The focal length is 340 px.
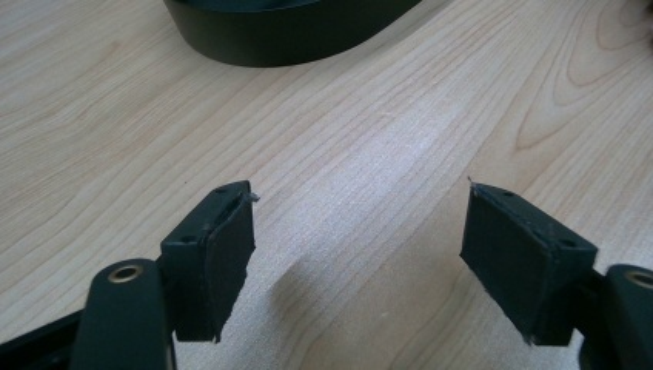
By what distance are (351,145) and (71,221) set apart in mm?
123

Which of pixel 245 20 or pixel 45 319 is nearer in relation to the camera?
pixel 45 319

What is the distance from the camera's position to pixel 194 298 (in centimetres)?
6.9

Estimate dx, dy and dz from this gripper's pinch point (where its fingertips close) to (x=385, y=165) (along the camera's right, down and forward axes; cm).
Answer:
(1.4, -1.5, 2.3)

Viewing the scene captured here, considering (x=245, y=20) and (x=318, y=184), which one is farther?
(x=245, y=20)

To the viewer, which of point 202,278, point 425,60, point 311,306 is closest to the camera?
point 202,278

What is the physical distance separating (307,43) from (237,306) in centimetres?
12.6

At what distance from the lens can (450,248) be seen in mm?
115

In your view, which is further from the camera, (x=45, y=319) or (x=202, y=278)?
(x=45, y=319)

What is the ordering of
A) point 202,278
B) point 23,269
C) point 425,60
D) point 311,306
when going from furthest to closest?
1. point 425,60
2. point 23,269
3. point 311,306
4. point 202,278

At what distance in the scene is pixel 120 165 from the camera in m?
0.154

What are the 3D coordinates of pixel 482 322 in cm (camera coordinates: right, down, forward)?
(4.8, 4.2, 10.2)

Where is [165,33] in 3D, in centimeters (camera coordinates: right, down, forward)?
(-10.0, -9.5, 20.7)

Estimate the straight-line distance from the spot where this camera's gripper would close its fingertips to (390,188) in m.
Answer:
0.024

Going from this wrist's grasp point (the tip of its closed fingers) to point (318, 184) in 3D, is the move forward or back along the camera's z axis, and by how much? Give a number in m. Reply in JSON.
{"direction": "forward", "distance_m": 0.022}

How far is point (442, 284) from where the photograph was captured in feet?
0.360

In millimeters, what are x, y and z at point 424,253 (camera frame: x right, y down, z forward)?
(34, 24, 116)

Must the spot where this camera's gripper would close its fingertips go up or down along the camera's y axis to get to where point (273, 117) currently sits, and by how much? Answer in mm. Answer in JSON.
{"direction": "up", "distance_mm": 39}

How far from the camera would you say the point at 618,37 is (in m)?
0.157

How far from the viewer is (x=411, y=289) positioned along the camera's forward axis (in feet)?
0.361

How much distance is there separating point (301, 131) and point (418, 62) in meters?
0.069

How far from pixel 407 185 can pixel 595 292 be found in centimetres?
7.3

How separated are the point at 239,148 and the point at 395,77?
0.267 ft

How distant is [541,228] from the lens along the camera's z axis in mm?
68

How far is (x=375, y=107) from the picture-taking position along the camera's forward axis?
0.503 ft

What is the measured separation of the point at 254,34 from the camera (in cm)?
16.2
